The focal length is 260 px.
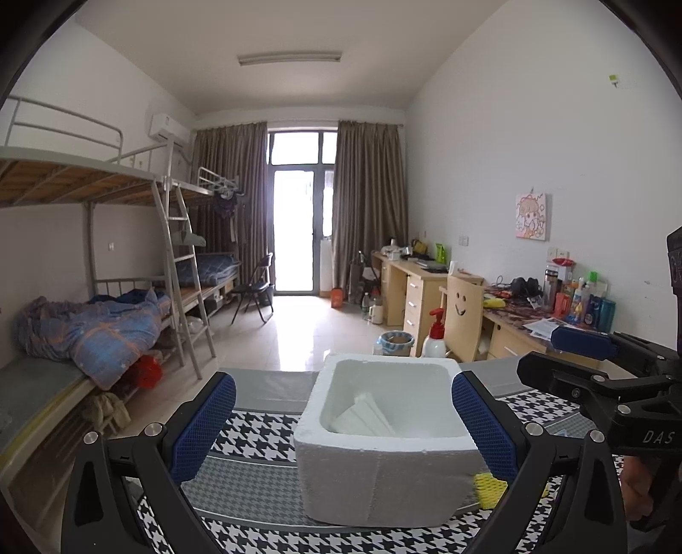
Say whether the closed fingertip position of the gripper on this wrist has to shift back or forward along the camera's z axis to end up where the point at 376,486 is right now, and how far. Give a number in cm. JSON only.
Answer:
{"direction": "forward", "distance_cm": 6.6}

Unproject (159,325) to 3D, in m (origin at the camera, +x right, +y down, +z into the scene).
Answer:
(-1.091, 0.172, 1.278)

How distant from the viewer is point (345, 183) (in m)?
3.632

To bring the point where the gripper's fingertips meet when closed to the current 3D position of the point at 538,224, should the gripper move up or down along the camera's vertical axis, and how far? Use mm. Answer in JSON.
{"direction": "up", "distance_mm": 488}

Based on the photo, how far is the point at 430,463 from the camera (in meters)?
0.183

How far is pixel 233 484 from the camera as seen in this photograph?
10.87 inches

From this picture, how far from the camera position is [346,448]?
187 mm

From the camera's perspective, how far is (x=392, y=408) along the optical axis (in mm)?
346

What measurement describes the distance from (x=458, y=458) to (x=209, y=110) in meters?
4.829

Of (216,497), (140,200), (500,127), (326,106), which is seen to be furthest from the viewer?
(326,106)

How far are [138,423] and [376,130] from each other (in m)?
4.478

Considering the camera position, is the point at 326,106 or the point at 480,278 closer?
the point at 480,278

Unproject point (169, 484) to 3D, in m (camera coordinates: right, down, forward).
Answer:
(-0.045, 0.048, 0.043)

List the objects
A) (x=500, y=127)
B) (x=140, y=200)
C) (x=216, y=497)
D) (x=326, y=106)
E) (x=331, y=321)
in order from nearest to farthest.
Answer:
(x=216, y=497), (x=500, y=127), (x=140, y=200), (x=331, y=321), (x=326, y=106)

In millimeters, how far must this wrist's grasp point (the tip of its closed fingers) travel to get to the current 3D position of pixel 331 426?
190

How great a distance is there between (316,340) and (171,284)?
4.758 ft

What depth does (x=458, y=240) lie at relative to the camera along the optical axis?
2.377 meters

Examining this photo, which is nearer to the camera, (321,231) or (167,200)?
(167,200)

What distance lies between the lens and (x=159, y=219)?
2.747 metres

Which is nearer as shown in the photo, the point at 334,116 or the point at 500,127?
the point at 500,127

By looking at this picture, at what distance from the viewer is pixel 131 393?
120.9 centimetres

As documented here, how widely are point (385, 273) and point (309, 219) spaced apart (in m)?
1.632

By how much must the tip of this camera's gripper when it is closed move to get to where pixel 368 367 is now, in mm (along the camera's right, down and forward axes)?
(34, 60, 209)

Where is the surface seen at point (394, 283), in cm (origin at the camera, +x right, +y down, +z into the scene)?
(54.7, -14.0, 275.7)

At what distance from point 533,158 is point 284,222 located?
3431 mm

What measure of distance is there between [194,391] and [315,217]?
3075mm

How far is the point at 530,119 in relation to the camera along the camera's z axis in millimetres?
1107
